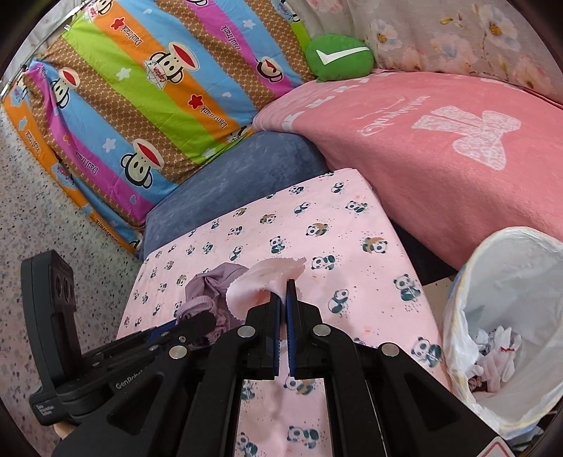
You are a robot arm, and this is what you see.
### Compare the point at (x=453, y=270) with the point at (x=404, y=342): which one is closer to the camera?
the point at (x=404, y=342)

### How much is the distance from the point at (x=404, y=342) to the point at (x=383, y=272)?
about 9.3 cm

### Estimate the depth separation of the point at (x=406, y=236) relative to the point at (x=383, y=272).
about 23.9 cm

